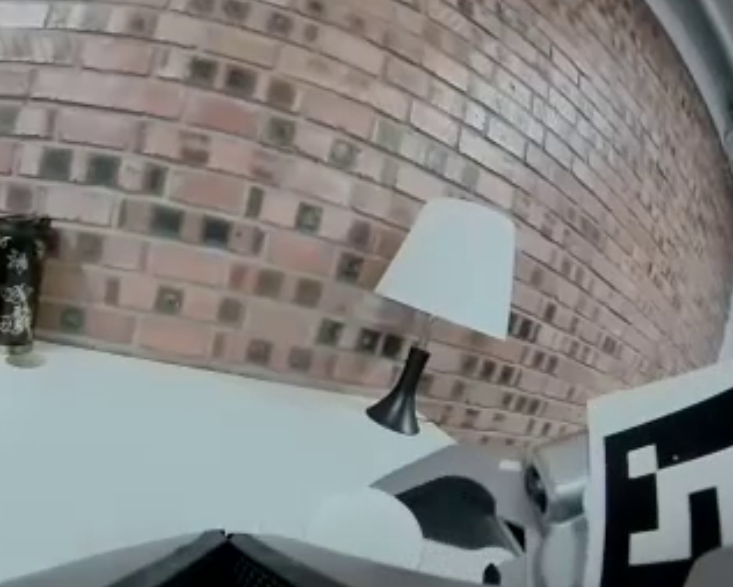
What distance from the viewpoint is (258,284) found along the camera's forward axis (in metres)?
0.573

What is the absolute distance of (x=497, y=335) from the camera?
21.83 inches

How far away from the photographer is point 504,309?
568 mm

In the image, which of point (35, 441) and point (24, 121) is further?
point (24, 121)

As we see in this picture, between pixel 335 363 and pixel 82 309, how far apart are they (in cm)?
46.5

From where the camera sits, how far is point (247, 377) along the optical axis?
58.3 cm

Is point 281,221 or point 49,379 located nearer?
point 49,379

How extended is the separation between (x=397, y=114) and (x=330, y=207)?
224 mm

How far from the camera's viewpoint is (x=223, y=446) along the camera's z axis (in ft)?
1.119

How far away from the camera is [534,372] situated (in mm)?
979

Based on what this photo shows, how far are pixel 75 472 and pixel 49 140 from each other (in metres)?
0.498

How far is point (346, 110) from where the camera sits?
61.3 centimetres

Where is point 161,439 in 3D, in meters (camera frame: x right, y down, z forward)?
(-0.207, 0.151, 0.298)

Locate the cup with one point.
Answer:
[390,527]

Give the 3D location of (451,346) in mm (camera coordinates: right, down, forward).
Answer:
(188, 112, 806)

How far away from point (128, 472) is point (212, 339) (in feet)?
1.081

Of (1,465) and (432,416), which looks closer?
(1,465)

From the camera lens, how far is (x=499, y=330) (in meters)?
0.559
